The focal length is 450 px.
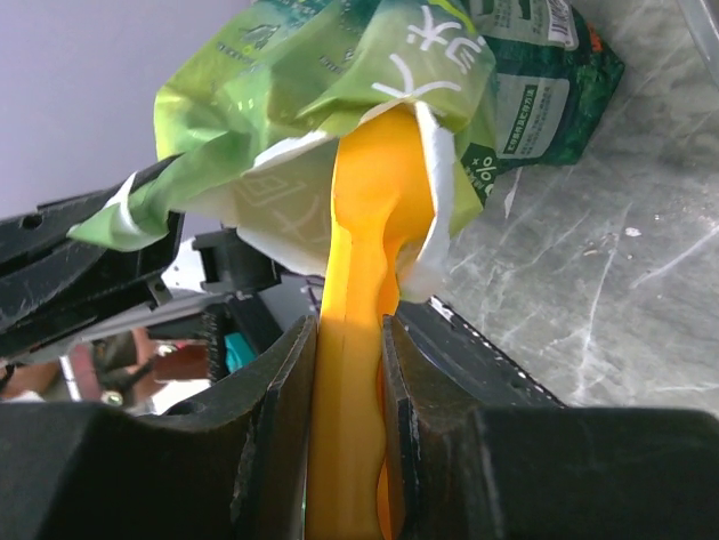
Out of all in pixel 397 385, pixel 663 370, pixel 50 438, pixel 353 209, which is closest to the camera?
pixel 50 438

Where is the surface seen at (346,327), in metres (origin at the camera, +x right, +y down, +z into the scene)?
(-0.004, 0.017, 0.134)

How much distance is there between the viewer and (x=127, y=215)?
0.181 metres

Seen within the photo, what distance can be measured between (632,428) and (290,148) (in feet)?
0.576

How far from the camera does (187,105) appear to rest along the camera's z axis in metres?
0.239

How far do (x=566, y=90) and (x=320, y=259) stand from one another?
15.3cm

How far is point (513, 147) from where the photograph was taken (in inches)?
9.63

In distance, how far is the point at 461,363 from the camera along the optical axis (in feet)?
1.322

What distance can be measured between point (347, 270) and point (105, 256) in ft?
0.549

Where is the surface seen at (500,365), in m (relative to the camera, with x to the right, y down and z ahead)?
(0.114, 0.078, 0.362)

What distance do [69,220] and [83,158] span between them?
50.4 cm

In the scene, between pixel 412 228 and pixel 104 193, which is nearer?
pixel 412 228

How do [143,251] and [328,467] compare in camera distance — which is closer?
[328,467]

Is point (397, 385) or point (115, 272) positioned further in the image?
point (115, 272)

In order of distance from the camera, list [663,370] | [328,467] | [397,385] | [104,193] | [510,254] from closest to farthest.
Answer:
[397,385] < [328,467] < [104,193] < [663,370] < [510,254]

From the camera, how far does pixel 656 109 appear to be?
22.6cm

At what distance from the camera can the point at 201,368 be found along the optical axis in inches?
37.93

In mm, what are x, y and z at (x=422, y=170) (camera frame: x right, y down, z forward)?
(24, -38, 171)

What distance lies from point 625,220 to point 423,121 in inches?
6.08

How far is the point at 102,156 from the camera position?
65.6 cm

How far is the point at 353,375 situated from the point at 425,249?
0.200ft

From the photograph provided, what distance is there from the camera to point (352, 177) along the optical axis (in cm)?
17.2

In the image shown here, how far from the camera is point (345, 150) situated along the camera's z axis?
18.0cm
